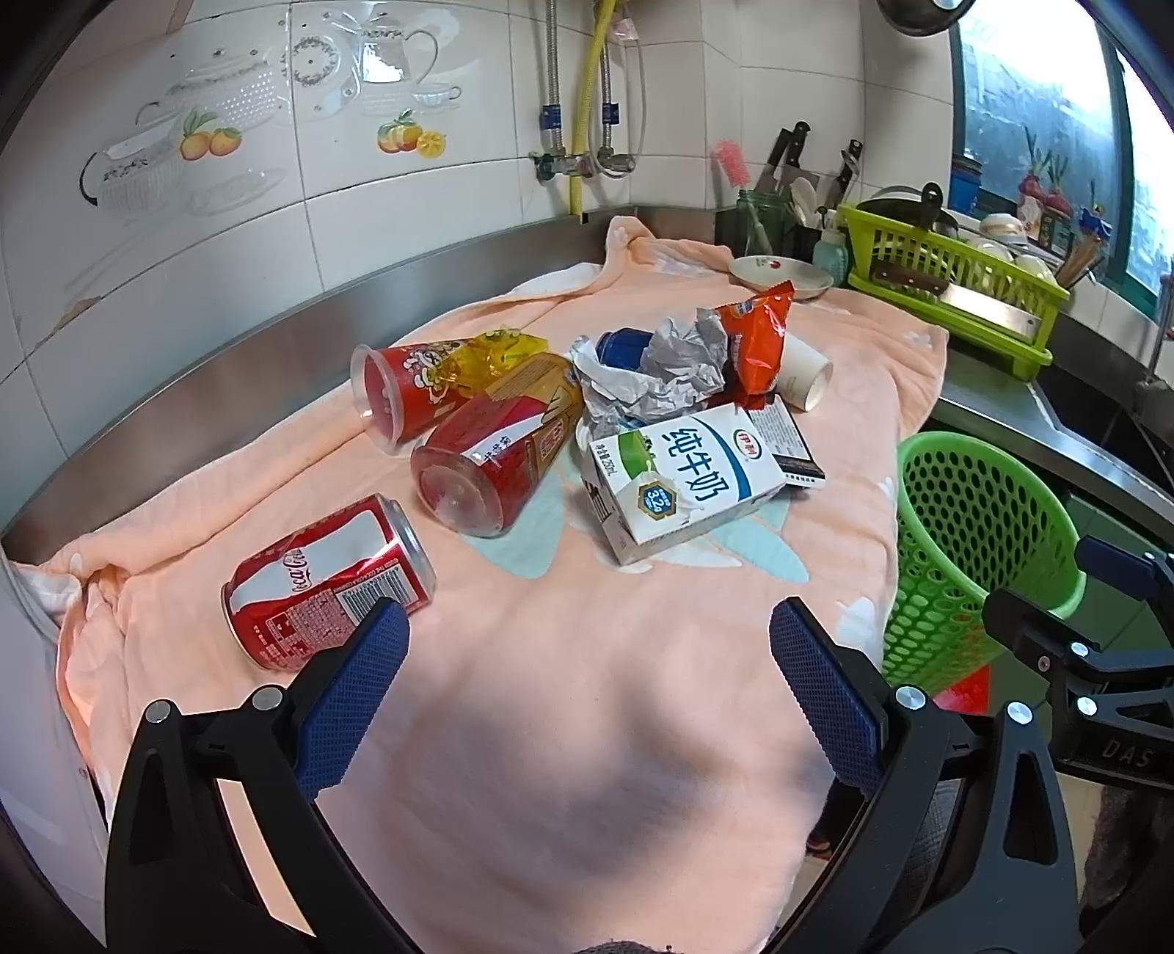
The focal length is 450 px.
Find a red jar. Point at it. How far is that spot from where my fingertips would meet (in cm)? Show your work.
Where the fingertips would meet: at (590, 591), depth ≈ 13.1 cm
Red jar: at (488, 462), depth ≈ 24.0 cm
Forward = object depth - fingertip depth = 24.0 - 13.1 = 10.9 cm
Right of the fingertips ≈ -5.5 cm
Down from the fingertips ≈ -4.1 cm
Distance = √(forward² + right² + down²) = √(10.9² + (-5.5)² + (-4.1)²) = 12.9 cm
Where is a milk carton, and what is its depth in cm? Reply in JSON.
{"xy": [682, 480], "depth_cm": 24.6}
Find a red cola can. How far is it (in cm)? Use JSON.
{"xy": [326, 578], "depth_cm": 18.2}
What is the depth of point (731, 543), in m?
0.27
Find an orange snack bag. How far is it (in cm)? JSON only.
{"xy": [756, 338], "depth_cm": 27.3}
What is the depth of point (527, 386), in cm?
29.6
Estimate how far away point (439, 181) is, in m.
0.45
